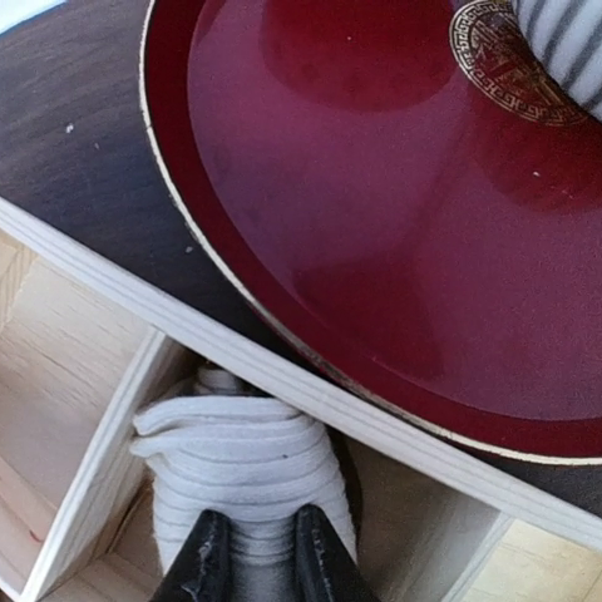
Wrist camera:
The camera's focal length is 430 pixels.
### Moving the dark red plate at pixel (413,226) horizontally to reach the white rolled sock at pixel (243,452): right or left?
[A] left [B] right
A

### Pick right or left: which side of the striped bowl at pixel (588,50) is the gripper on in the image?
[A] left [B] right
A

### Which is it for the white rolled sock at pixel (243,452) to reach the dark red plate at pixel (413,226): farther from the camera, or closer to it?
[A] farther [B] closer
A

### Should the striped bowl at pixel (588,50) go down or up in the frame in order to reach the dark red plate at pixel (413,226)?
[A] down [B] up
A

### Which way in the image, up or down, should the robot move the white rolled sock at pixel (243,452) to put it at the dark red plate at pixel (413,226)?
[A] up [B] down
A

